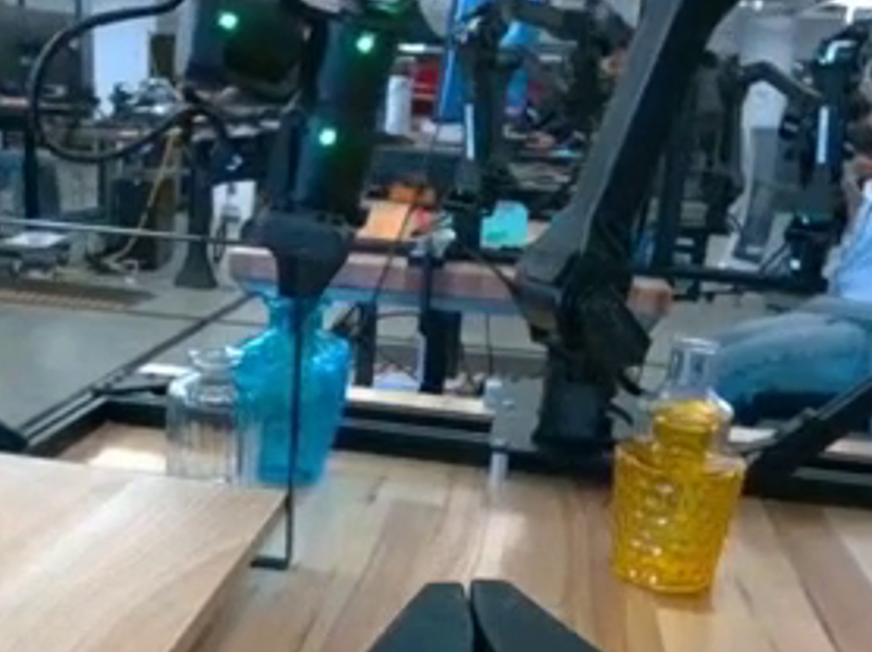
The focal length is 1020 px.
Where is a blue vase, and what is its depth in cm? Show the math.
Position in the image: (261, 396)
Endpoints: (239, 393), (346, 393)
Apparent span = 346 - 239 = 107 px
Physical span ≈ 7.2 cm
Depth = focal length · physical span / apparent span = 1020 · 7.2 / 107 = 68.6 cm
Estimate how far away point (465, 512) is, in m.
0.680
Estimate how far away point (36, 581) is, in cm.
44.7
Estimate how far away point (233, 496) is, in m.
0.559
